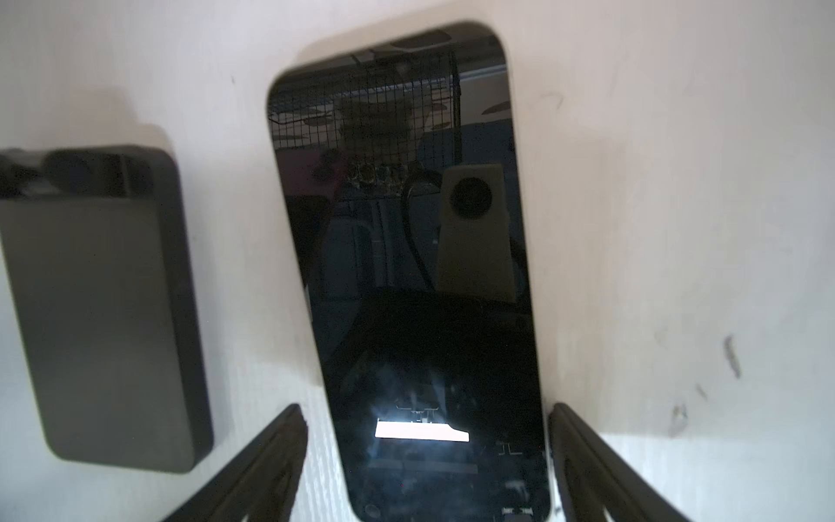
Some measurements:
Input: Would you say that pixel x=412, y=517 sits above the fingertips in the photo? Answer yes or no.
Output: No.
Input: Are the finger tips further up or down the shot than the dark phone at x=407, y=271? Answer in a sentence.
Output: The finger tips are further down in the shot.
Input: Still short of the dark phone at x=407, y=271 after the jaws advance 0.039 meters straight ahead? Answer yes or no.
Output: no
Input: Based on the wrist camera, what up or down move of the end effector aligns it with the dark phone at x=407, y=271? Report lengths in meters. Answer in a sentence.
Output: Viewed through the wrist-mounted camera, the dark phone at x=407, y=271 is displaced vertically from the gripper's boresight by 0.042 meters up.
